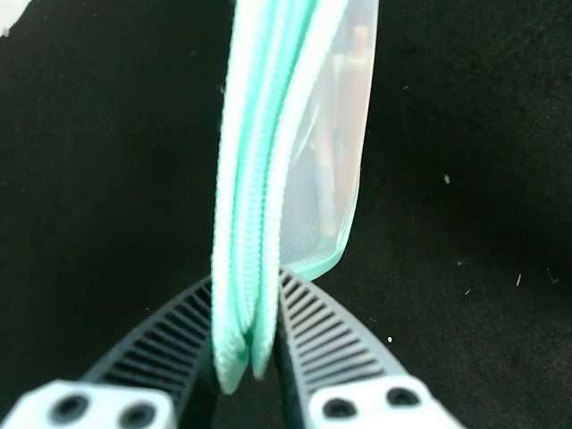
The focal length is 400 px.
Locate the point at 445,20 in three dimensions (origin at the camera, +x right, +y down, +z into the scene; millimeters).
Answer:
(91, -109, 229)

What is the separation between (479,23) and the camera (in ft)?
0.734

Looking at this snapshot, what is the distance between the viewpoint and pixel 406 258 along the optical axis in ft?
0.779

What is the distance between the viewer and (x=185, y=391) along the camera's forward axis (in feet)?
0.281

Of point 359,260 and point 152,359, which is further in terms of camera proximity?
point 359,260

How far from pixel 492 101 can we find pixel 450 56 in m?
0.034

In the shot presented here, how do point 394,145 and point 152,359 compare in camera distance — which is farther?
point 394,145

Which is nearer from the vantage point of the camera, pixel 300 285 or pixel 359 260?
pixel 300 285

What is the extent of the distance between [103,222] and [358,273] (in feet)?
0.608

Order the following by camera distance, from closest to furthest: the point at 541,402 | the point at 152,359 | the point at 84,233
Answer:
the point at 152,359
the point at 541,402
the point at 84,233

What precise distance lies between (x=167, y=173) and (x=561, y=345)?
257 millimetres

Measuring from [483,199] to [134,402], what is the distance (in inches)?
8.18

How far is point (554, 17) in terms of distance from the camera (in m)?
0.213

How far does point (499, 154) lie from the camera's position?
0.726 feet

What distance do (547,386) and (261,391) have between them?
163 millimetres

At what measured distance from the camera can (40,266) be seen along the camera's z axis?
31.0 cm

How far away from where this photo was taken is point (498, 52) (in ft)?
0.725

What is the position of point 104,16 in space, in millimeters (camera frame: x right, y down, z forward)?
(-131, -143, 294)

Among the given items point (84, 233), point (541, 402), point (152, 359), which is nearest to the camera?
point (152, 359)

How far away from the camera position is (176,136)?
0.909ft

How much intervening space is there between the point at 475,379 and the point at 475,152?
127 mm

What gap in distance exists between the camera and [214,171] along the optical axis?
269 millimetres

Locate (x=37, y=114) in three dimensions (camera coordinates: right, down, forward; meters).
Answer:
(-0.190, -0.076, 0.312)
